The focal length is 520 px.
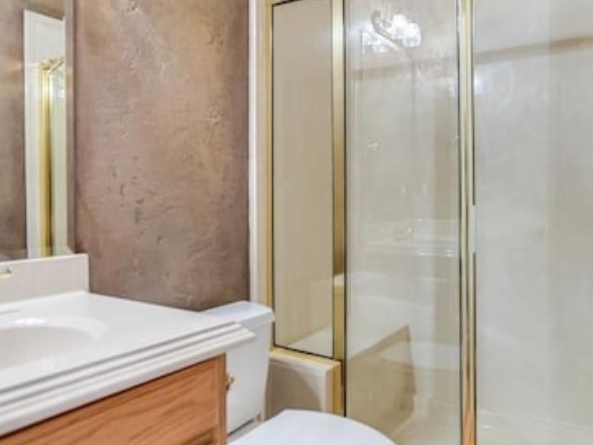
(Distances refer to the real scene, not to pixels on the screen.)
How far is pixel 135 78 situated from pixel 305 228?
90 cm

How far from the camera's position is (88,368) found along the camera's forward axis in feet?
2.22

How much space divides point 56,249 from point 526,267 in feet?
5.69

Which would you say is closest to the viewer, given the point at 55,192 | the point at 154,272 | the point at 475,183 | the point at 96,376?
the point at 96,376

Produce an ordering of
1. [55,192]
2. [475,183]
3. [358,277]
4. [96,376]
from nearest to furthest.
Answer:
[96,376] → [55,192] → [475,183] → [358,277]

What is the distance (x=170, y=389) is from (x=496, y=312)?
5.55 feet

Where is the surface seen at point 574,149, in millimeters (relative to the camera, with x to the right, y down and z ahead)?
(1078, -289, 1976)

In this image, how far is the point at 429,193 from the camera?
2087 mm

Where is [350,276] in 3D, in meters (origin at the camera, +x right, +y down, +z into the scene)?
(0.21, 0.21, 2.06)

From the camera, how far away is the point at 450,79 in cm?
204

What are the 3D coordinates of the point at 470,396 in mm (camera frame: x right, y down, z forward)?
(532, 527, 1604)

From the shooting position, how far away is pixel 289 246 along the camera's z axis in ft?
6.47

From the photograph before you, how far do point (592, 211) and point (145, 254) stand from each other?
5.41 feet

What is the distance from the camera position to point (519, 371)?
2.12 meters

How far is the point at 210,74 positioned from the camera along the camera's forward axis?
1613 millimetres

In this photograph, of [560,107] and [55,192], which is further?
[560,107]

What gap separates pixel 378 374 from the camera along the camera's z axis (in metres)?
2.06

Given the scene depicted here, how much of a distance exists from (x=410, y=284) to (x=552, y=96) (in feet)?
3.05

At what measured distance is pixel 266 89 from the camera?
6.00ft

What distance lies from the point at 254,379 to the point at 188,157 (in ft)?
2.21

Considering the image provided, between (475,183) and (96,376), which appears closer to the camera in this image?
(96,376)

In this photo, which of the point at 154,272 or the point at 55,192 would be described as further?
the point at 154,272

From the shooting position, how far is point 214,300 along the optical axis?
168 cm
